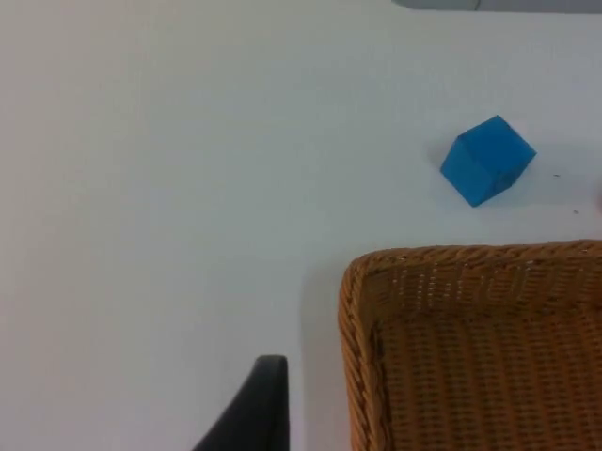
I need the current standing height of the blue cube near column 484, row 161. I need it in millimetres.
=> 49 millimeters
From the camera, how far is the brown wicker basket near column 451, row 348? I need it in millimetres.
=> 432 millimeters
